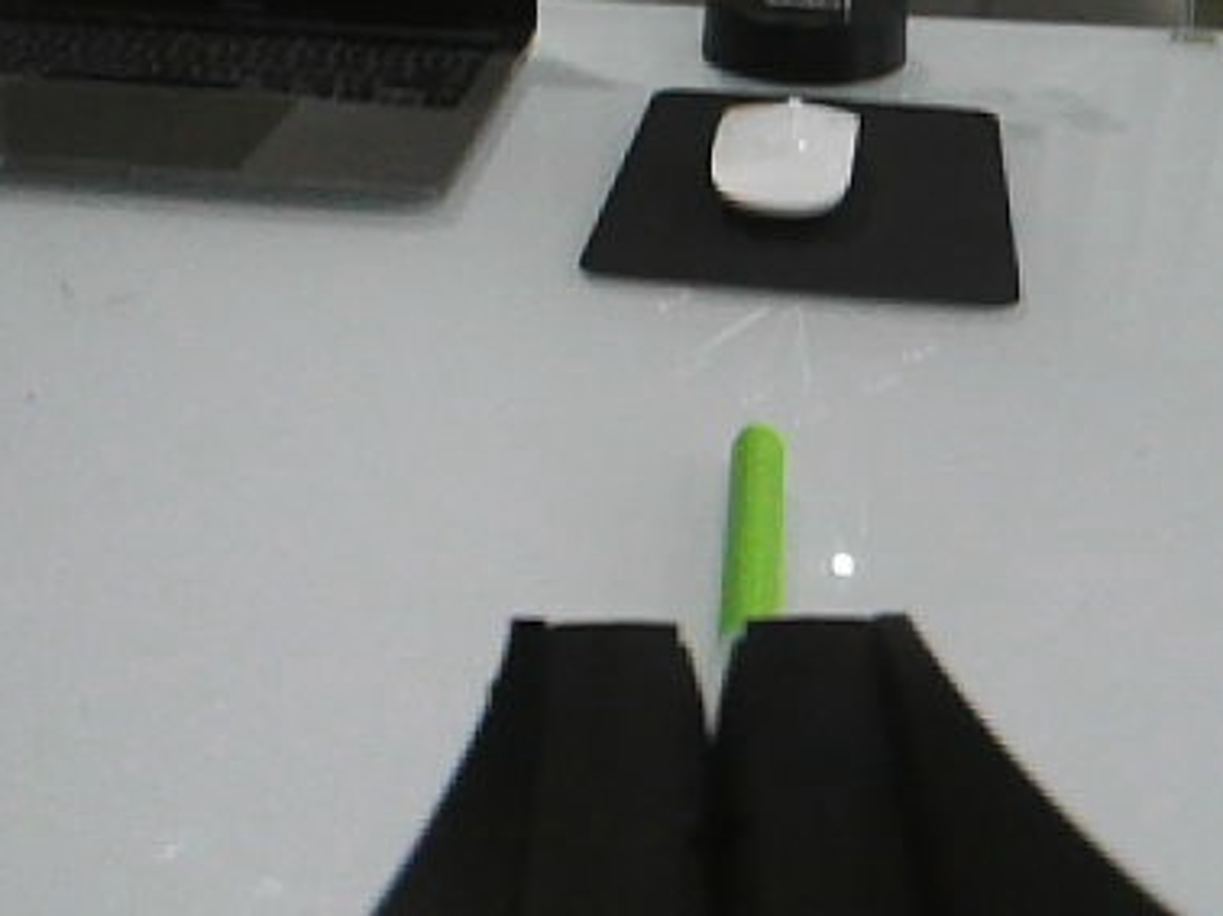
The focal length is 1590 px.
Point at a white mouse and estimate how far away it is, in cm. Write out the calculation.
Location: (778, 153)
Edges: (713, 156), (852, 156)
Size in pixels = 852 - 713 = 139 px
True size ≈ 5.6 cm
Distance = focal length × true size / size in pixels = 1590 × 5.6 / 139 = 64.1 cm
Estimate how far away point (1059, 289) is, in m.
0.594
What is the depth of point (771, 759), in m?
0.099
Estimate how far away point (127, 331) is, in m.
0.542
